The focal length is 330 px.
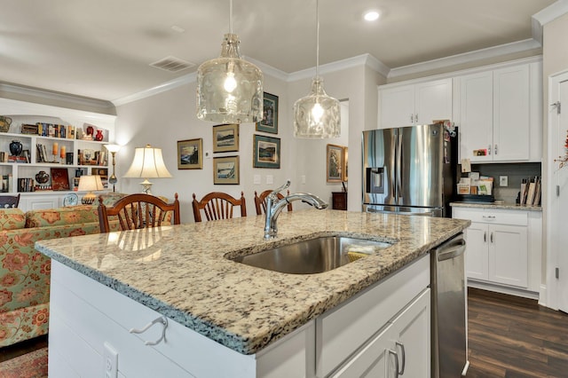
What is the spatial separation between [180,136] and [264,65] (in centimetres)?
165

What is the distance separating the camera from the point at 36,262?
2221 millimetres

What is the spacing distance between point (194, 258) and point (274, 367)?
538mm

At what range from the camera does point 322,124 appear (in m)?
2.17

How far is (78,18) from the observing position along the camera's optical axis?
2947mm

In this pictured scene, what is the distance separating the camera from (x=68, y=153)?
5.79 meters

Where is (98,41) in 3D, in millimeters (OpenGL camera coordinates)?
(-1934, 1544, -3420)

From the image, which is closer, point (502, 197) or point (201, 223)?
point (201, 223)

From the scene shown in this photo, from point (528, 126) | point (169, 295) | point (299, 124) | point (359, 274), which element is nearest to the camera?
point (169, 295)

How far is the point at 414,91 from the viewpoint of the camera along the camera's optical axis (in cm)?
391

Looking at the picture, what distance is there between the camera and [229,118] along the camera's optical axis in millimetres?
1674

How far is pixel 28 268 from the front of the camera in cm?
218

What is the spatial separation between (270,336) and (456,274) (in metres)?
1.46

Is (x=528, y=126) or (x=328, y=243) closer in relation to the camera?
(x=328, y=243)

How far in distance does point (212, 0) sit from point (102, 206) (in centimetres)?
193

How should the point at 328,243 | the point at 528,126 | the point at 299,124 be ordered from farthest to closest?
the point at 528,126
the point at 299,124
the point at 328,243

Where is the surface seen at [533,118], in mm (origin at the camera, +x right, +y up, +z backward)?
(2429, 686, -3182)

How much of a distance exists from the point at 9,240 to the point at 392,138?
3.42 metres

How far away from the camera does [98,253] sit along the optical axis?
1.11 meters

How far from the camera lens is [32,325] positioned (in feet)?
7.24

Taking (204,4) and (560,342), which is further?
(204,4)

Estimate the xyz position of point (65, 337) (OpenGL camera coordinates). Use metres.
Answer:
(-0.75, -0.51, -1.13)

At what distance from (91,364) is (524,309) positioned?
10.8 feet
